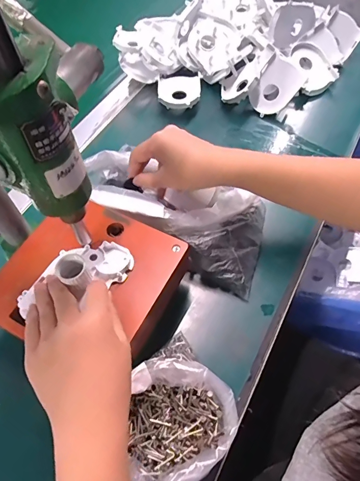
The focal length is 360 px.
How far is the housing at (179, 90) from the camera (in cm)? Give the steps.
Endpoints: (157, 93), (200, 93)
Actual span ≈ 7.0 cm
Span in pixels = 200 - 157 = 43 px
Distance from the camera = focal length * actual span / span in pixels = 360 * 7.0 / 43 = 58.6 cm
